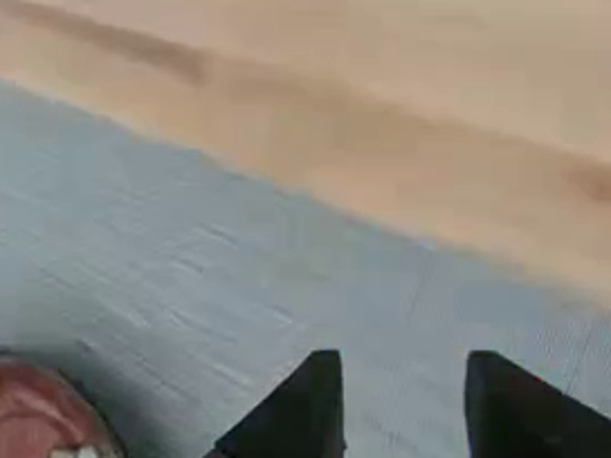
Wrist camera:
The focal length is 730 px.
depth of the spot at pixel column 335, row 77	254 mm
the spot at pixel column 102, row 441 depth value	288 mm
which farther the spot at pixel column 144, row 3 or the spot at pixel column 609, row 108	The spot at pixel column 144, row 3
